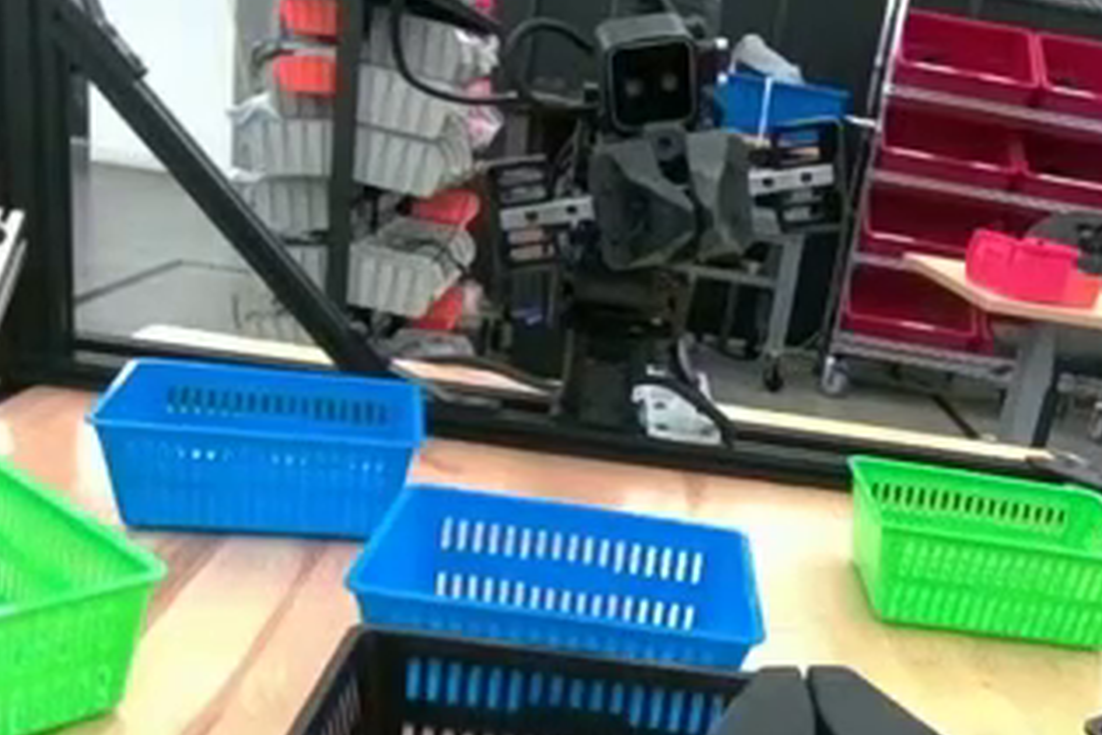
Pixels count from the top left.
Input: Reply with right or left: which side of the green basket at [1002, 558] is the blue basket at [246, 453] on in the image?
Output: left
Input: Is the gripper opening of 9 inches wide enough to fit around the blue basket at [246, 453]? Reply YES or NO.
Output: YES
